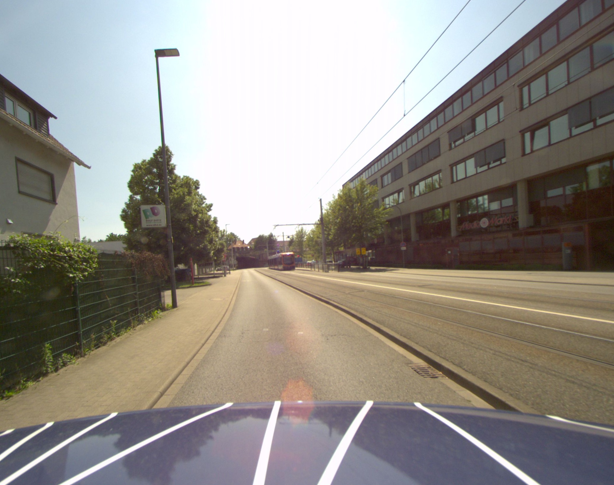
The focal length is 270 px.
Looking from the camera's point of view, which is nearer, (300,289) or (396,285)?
(396,285)

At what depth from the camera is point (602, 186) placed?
70.1ft

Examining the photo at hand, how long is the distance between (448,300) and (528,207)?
66.8 ft

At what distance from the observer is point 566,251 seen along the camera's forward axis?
19.7 m

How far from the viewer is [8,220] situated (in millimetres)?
9340

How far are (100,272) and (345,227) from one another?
36497 mm

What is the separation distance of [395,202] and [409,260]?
9.94 m

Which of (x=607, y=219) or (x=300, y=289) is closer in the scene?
(x=300, y=289)

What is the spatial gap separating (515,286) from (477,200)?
63.9 feet

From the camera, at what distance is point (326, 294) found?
1253cm

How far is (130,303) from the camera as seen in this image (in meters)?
6.24

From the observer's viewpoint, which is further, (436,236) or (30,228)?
(436,236)

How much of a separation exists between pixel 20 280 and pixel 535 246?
27.9 meters

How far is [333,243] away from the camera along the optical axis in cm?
4737

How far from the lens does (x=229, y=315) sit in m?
8.68

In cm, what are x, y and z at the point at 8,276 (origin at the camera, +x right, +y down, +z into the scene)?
(-374, 42, 298)

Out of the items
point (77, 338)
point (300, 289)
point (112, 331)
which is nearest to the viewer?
point (77, 338)

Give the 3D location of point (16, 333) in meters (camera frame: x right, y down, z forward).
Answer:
(-3.75, 1.16, 3.02)

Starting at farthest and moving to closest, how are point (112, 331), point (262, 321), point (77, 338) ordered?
1. point (262, 321)
2. point (112, 331)
3. point (77, 338)

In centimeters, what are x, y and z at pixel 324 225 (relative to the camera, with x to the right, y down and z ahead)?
(251, -269, 4650)

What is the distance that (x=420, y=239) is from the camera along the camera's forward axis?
38777 mm

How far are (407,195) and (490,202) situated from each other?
40.1ft

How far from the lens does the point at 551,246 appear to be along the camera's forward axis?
21.1m
